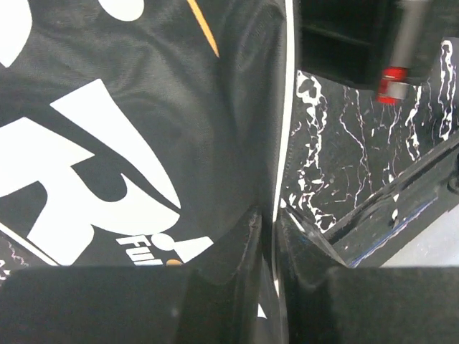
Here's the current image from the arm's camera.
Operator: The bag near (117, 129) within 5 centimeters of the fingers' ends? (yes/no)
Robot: No
